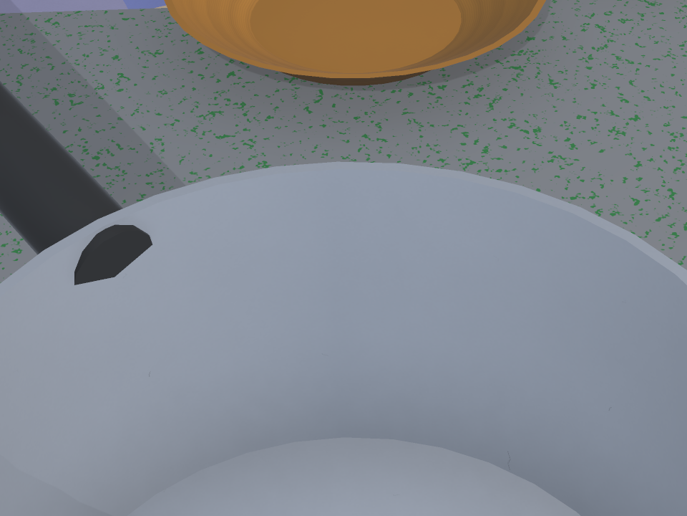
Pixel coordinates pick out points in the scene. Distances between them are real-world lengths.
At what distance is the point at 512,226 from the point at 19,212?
115mm

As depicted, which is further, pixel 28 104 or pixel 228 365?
pixel 28 104

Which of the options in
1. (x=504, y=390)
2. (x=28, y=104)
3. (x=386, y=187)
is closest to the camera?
(x=386, y=187)

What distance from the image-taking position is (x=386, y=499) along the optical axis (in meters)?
0.341

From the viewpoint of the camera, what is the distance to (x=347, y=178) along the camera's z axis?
0.303 metres

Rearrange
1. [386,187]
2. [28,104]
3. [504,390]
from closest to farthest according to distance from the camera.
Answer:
1. [386,187]
2. [504,390]
3. [28,104]

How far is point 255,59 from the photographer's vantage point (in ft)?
1.592

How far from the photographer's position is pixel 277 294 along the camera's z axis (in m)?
0.323

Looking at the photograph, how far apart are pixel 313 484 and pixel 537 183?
0.523 feet

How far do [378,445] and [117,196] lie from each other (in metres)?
0.152

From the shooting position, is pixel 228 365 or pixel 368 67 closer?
pixel 228 365

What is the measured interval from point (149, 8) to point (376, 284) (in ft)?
0.915

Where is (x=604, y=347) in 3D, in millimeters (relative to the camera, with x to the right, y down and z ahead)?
(61, 21, 300)

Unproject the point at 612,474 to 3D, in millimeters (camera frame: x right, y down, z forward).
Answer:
(67, 54, 317)

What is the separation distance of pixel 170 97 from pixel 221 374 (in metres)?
0.196

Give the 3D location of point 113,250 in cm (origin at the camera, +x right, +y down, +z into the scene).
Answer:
(-5.2, -0.2, 28.9)

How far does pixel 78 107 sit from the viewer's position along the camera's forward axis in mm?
497

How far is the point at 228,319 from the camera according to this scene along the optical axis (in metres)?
0.323

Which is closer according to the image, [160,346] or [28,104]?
[160,346]

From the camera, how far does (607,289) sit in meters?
0.291

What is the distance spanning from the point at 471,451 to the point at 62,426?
11.4 centimetres

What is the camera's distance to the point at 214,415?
0.340 m

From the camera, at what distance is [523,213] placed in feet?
0.970
